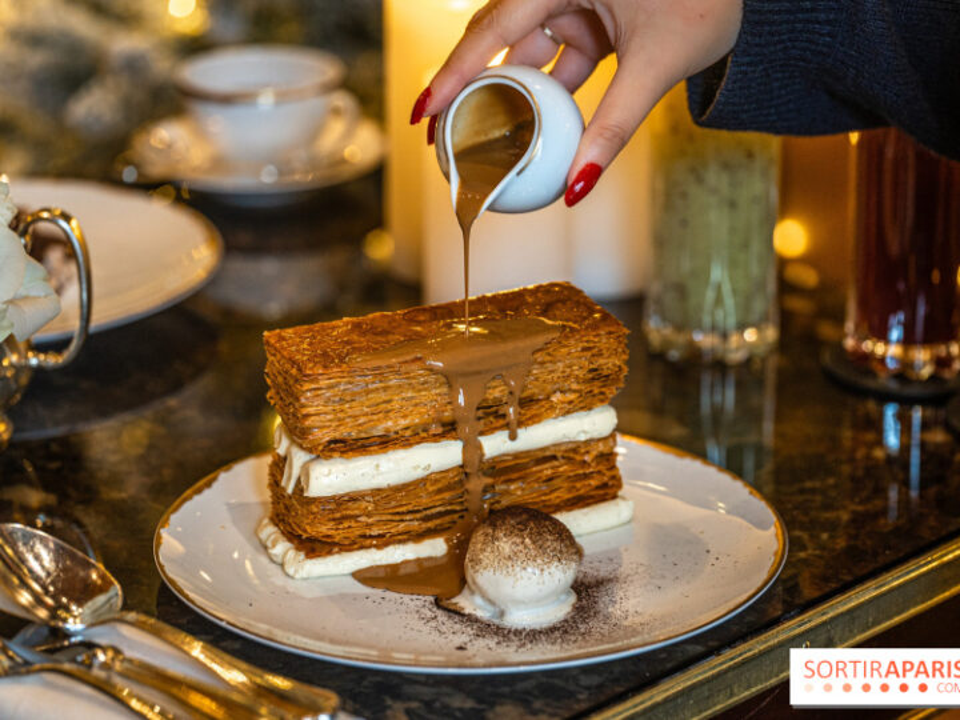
the depth at the saucer in cm?
Estimated at 111.4 centimetres.
How far does the camera sit from the mille-feuille pastry in cm?
About 74.1 centimetres from the camera.
So how far away from us is the glass tumbler seen at x=711, y=239 in this picture in cm?
That's 91.5 centimetres.
Of the two, the white ceramic plate seen at x=388, y=630 and the surface at x=680, y=196, which one is farther back?
The more distant is the surface at x=680, y=196.
Depth of the surface at x=807, y=491 from the viewer in cm?
The camera is 81.0 centimetres from the surface at x=807, y=491.
